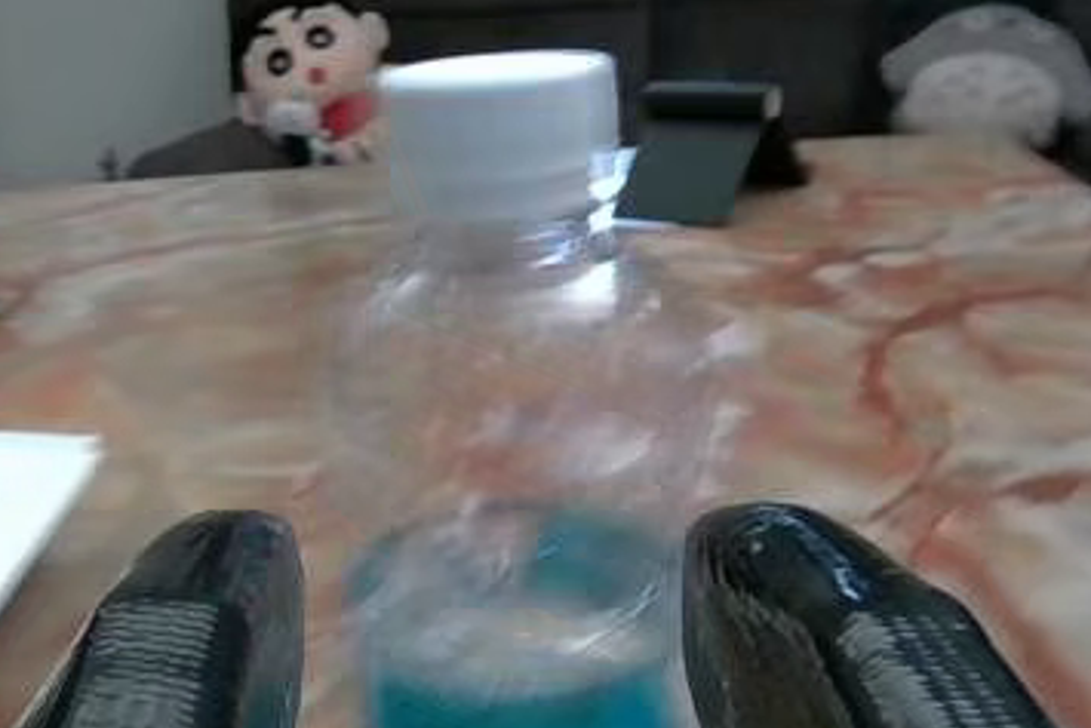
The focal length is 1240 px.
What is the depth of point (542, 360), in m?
0.16
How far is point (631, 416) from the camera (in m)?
0.16
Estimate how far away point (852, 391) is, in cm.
41.1
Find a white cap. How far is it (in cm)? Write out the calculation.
Position in the image: (496, 136)
Edges: (385, 138), (616, 138)
Size in pixels = 616 - 385 = 231 px
Real size ≈ 3.0 cm
Depth = focal length * real size / size in pixels = 1240 * 3.0 / 231 = 16.1 cm
